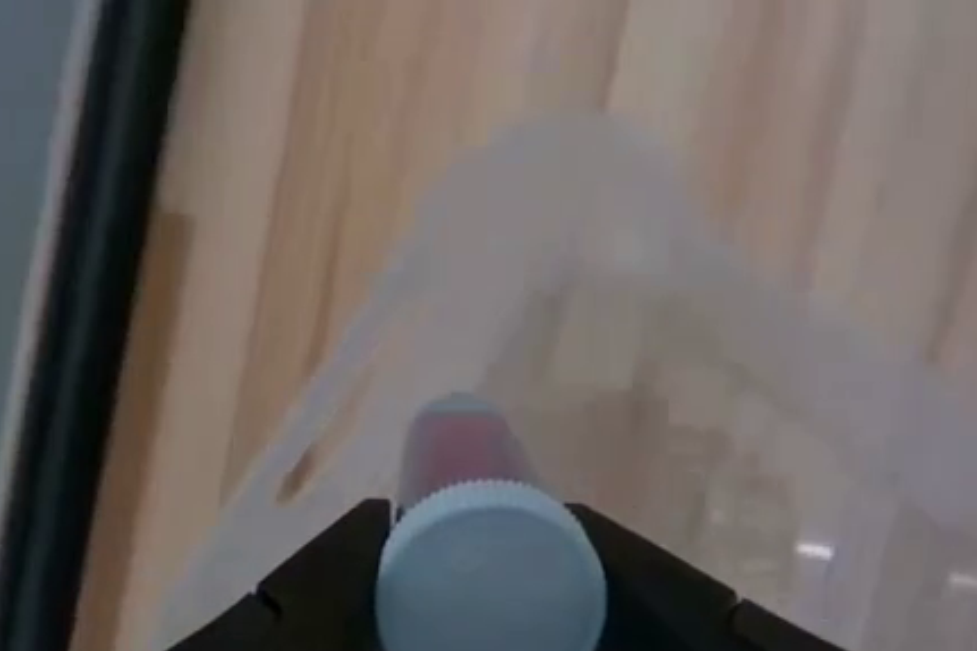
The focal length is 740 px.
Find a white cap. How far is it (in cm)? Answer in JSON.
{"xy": [413, 618], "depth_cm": 8.1}
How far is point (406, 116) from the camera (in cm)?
20.0
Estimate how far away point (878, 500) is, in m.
0.178
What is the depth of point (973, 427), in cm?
17.2
